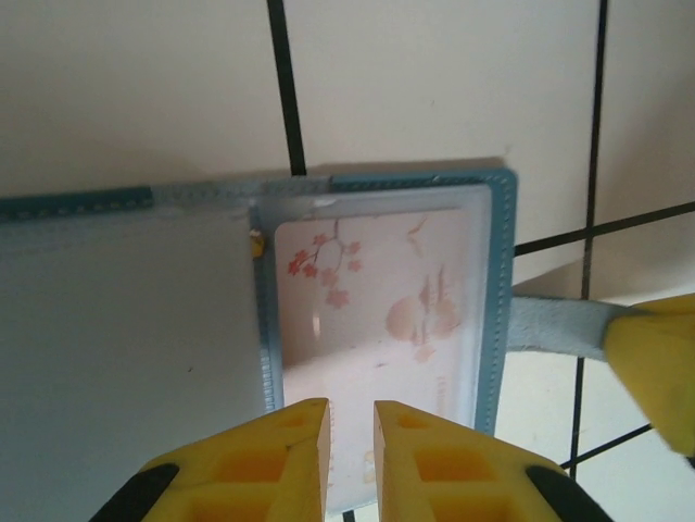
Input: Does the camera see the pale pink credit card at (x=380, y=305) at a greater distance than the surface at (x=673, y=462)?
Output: no
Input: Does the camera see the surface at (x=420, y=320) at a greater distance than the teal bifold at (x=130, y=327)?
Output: yes
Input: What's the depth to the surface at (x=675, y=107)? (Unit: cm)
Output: 14.8 cm
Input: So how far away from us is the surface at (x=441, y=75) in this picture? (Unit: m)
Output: 0.114 m
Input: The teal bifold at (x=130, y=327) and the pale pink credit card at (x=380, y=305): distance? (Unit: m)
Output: 0.063 m
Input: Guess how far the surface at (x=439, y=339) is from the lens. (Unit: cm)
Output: 12.7 cm
